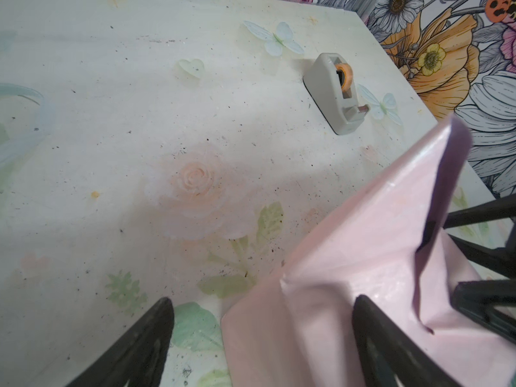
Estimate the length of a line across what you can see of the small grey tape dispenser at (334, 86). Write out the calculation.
Actual size ≈ 12.1 cm
Edges: (316, 58), (359, 126)
Size in pixels = √((359 − 316)² + (126 − 58)²) = 80 px
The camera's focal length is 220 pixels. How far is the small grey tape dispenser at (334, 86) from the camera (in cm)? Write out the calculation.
Distance from the camera = focal length × actual size ÷ size in pixels = 220 × 12.1 ÷ 80 = 33.3 cm
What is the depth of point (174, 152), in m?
0.24
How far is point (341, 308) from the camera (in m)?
0.10
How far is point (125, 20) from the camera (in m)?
0.29
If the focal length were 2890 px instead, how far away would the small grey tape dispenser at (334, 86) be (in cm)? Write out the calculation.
Distance from the camera = focal length × actual size ÷ size in pixels = 2890 × 12.1 ÷ 80 = 437.1 cm
